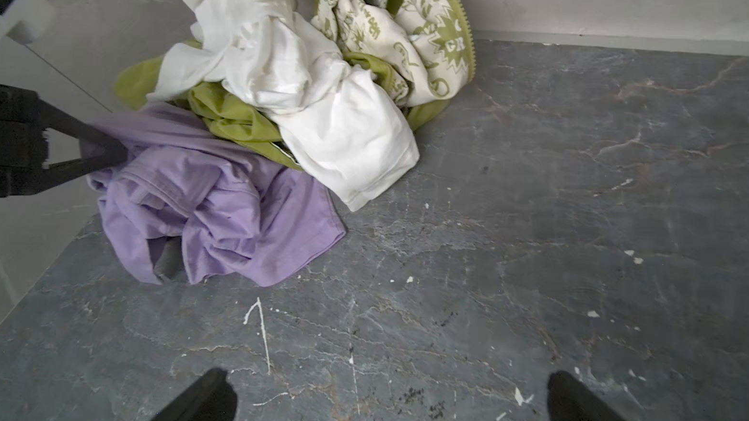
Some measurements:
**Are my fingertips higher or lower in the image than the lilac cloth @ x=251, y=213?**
In the image, the fingertips appear lower than the lilac cloth @ x=251, y=213.

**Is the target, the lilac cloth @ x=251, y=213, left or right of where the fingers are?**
Easy: left.

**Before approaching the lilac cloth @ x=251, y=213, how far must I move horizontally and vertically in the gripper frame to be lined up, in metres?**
Move the gripper 0.133 metres to the left and 0.065 metres down.

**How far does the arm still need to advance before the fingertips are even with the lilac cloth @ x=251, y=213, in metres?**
0.212 metres or so.

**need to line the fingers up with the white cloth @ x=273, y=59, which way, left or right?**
Pretty sure it's left.

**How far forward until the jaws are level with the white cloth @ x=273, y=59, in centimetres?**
24.2 centimetres ahead.

